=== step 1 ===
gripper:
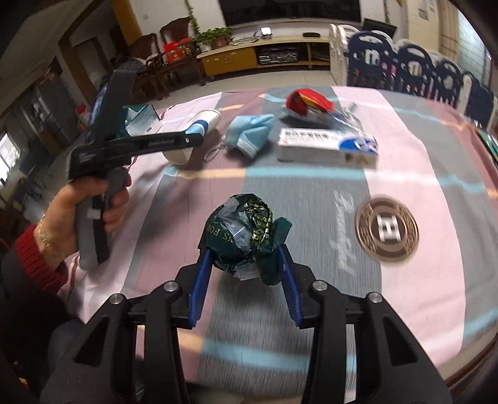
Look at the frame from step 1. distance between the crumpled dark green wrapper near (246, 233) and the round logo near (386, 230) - 15.2 cm
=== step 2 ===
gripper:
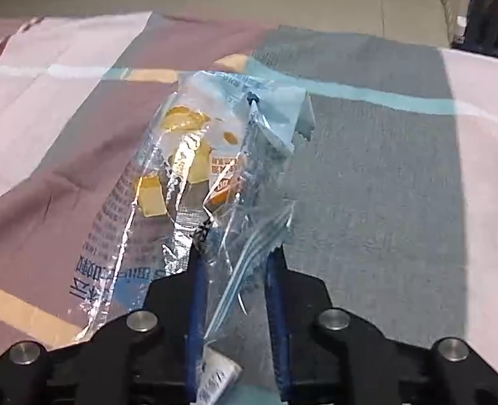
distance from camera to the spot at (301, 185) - 21.2 cm
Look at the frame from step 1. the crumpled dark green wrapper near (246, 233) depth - 11.2 cm
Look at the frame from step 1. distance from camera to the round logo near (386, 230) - 15.8 cm
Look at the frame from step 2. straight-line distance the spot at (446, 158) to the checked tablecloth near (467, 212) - 4.1 cm
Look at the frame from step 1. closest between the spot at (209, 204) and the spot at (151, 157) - The spot at (209, 204)
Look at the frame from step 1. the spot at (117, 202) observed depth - 18.1 cm
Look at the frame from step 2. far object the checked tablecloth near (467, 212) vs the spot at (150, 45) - The spot at (150, 45)
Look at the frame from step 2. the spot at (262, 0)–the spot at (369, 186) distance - 143.6 cm
